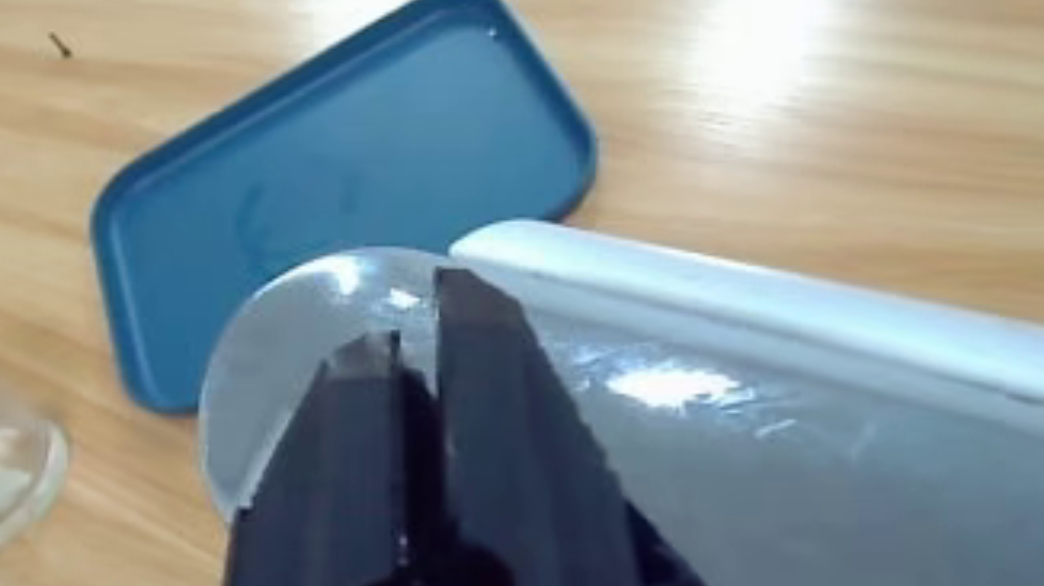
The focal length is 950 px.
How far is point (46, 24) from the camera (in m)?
0.618
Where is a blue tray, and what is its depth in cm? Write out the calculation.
Location: (430, 126)
Edge pixels: (106, 307), (552, 74)
Span in pixels = √((552 − 106)² + (307 − 74)²) = 503 px
Physical span ≈ 24.0 cm
Depth = focal length × physical span / span in pixels = 950 × 24.0 / 503 = 45.3 cm
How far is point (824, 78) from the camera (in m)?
0.390
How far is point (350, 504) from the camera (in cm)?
8.1
